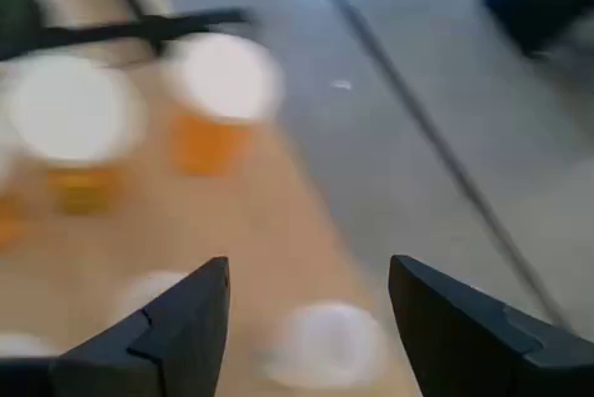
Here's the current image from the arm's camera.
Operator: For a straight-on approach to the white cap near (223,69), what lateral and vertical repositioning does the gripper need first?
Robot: left by 34 millimetres, up by 47 millimetres
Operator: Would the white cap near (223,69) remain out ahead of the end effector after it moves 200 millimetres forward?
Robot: no
